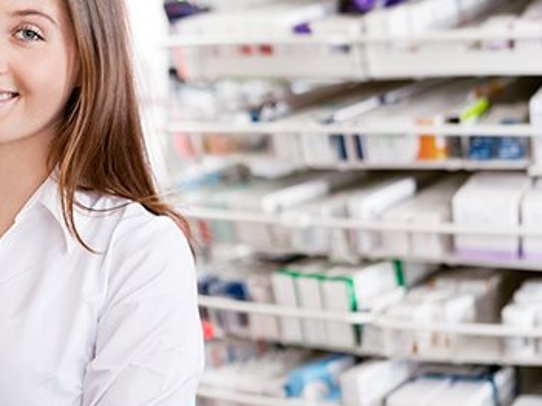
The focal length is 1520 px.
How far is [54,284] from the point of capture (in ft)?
6.28

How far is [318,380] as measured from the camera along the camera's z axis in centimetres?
330

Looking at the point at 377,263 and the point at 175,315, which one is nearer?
the point at 175,315

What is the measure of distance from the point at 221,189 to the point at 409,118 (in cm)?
60

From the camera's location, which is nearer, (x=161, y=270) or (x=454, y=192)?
(x=161, y=270)

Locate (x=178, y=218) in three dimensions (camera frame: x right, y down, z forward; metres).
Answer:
(-0.12, 0.02, 2.03)

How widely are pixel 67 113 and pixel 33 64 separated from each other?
132 mm

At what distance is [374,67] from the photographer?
3233 millimetres

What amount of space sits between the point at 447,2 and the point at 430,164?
37 cm

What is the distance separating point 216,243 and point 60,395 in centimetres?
166

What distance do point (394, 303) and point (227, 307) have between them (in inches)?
14.8

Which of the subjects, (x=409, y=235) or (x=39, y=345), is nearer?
(x=39, y=345)

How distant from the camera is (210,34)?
11.4 feet

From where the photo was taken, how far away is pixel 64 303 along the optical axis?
1.91 metres

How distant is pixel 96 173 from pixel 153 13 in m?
3.99

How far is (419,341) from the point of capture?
3.21 m

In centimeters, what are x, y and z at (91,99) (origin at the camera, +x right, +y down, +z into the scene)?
(-23, -13, 192)

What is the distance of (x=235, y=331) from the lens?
345cm

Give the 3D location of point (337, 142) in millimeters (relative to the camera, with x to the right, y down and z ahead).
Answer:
(141, -129, 3260)

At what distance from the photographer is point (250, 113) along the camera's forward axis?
11.5 feet

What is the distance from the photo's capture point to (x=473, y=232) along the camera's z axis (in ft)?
10.2
